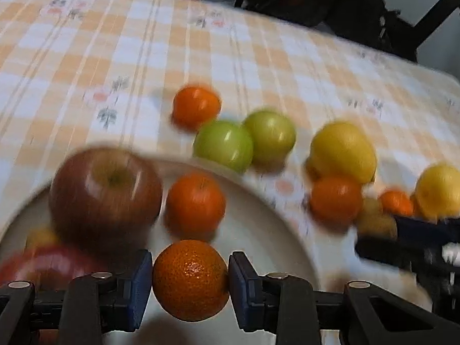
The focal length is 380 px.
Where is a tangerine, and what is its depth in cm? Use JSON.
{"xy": [189, 275], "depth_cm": 14.3}
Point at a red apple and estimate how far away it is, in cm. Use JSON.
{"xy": [105, 191], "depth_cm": 19.4}
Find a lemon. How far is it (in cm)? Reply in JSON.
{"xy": [341, 148], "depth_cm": 29.2}
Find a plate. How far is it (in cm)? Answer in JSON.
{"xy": [251, 228], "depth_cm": 25.7}
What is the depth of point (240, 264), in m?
0.132
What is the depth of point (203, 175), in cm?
25.0
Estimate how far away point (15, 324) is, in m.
0.074
